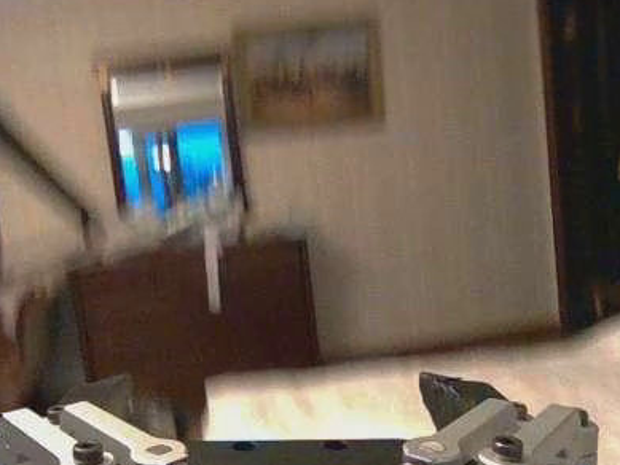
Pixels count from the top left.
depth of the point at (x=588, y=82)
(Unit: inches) approximately 147.5in
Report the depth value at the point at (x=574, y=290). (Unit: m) approximately 3.853m
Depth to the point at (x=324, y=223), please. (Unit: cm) approximately 368.4cm
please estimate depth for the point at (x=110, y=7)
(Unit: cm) approximately 334.3cm
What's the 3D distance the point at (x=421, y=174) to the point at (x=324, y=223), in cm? approximately 64.6cm
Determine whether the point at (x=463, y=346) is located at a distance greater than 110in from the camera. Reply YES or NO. YES
